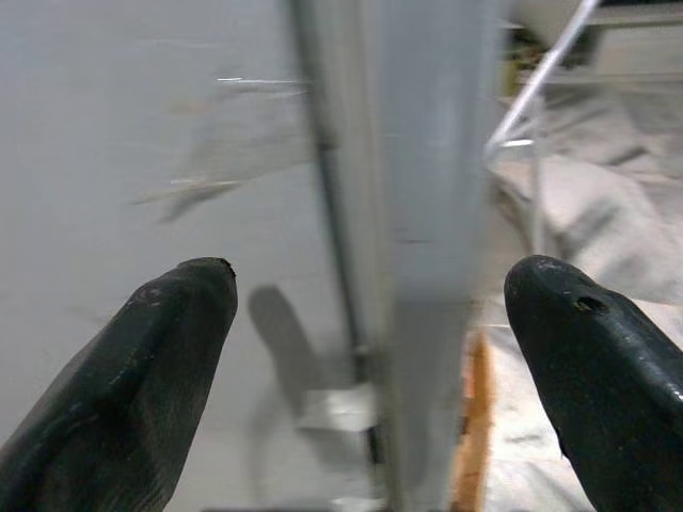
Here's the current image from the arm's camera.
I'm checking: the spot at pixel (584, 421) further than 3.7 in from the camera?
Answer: No.
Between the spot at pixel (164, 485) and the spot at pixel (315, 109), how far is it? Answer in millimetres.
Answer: 89 mm.
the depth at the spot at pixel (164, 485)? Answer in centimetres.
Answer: 7.0 cm.
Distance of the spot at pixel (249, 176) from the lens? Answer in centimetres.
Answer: 12.4 cm.
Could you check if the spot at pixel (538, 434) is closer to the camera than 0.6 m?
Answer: No.
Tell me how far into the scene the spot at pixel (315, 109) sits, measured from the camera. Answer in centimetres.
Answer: 11.2 cm.
